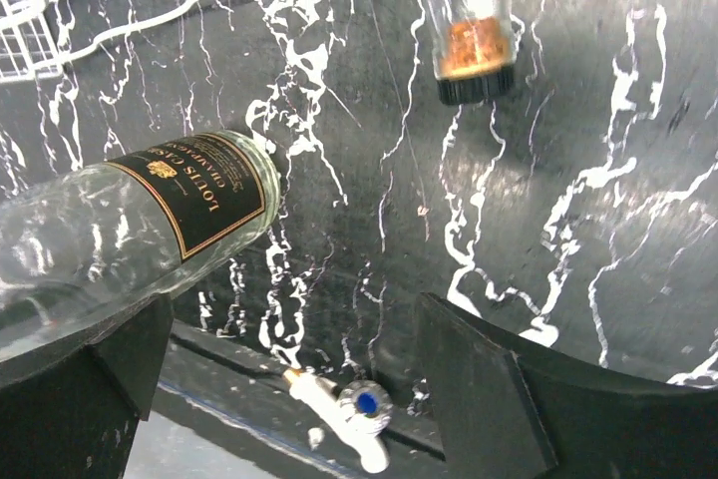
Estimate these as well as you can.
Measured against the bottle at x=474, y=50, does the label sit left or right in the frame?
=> Left.
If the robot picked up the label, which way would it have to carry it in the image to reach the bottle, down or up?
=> Up.
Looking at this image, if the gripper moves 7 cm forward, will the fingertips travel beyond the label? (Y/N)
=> N.
